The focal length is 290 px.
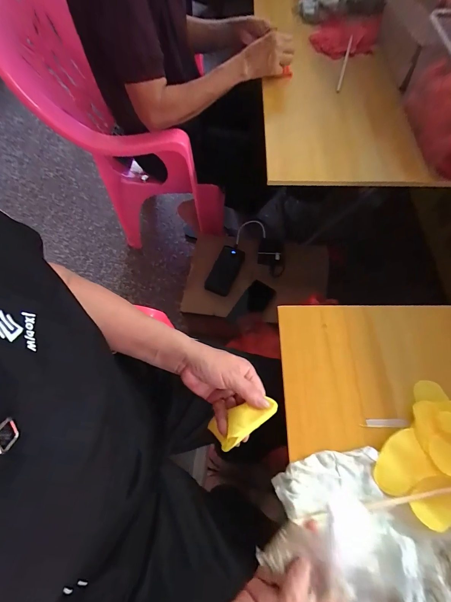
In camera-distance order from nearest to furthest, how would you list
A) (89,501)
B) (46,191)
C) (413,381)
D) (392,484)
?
(89,501) < (392,484) < (413,381) < (46,191)

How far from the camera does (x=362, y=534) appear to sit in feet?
1.170

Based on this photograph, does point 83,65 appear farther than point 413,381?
Yes

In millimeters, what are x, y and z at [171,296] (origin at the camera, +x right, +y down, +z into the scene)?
(-199, -18, 1071)

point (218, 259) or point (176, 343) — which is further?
point (218, 259)

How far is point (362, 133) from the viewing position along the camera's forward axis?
3.414 ft

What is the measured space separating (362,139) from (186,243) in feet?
2.486

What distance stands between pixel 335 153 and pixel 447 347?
0.918m

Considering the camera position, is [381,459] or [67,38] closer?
[381,459]

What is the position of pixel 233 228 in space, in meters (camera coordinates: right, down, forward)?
(0.033, -0.303, 1.214)

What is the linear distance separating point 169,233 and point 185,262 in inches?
6.66

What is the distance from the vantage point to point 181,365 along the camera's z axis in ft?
1.259

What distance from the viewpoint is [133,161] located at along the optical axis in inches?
34.35

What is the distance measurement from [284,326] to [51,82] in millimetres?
862

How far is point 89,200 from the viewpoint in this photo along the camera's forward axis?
1.258m

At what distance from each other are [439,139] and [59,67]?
926 mm

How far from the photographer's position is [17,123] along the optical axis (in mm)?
1493

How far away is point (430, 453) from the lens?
0.382 metres

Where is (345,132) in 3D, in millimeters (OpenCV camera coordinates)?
(424, -595, 1028)

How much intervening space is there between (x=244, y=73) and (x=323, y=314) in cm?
55.6

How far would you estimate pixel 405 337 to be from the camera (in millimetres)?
461

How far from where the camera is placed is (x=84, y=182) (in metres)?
1.301

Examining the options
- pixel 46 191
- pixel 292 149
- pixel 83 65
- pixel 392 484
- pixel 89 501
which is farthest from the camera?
pixel 46 191
